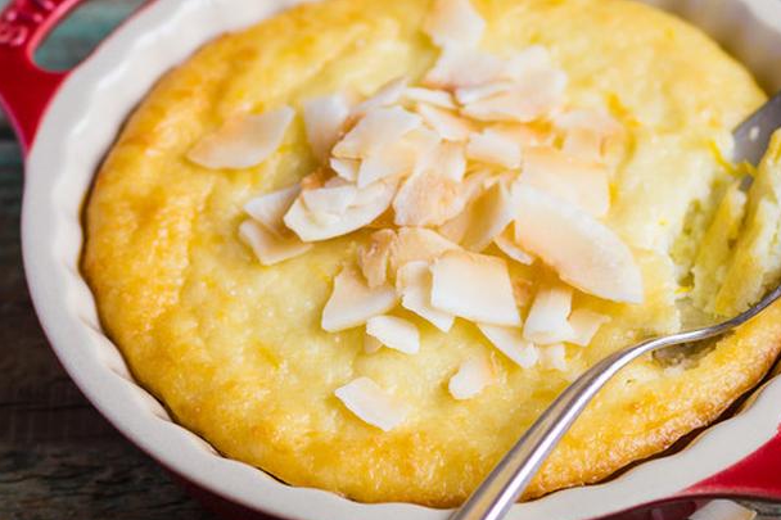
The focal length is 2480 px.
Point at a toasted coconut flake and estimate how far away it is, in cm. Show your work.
Position in the image: (574, 245)
Edges: (513, 194), (641, 298)
Apparent size = √((641 - 513)² + (298 - 194)²) = 165 px
Actual size ≈ 2.8 cm
Distance from the camera = focal length · actual size / apparent size = 2480 · 2.8 / 165 = 42.1 cm
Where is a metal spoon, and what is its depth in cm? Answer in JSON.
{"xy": [545, 438], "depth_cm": 38.7}
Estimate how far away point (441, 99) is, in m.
0.445
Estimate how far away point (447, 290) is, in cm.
41.2
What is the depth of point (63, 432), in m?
0.442
